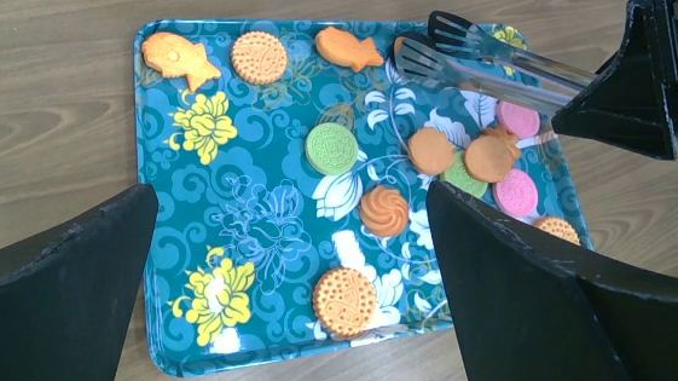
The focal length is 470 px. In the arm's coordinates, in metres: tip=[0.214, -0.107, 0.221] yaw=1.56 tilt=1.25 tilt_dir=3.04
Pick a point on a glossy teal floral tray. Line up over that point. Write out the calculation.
Glossy teal floral tray: at (266, 207)
Spot straight below the gripper: (224, 262)
Offset right in the picture ≈ 0.031 m
Offset up in the picture ≈ 0.041 m
Picture right, in the arm's axes = (cos(yaw), sin(yaw)) = (cos(1.56), sin(1.56)) = (0.011, 1.000)
Picture up, in the arm's axes = (-sin(yaw), cos(yaw)) = (-1.000, 0.011)
Move = offset right × picture right + offset up × picture up = 0.031 × (0.011, 1.000) + 0.041 × (-1.000, 0.011) = (-0.041, 0.031) m
Goal = tip + move = (0.214, -0.107) + (-0.041, 0.031) = (0.173, -0.076) m
Length of the move = √((-0.041)² + 0.031²) = 0.051 m
Lined up before the move (within 0.02 m)? 0.051 ≥ 0.02, so no
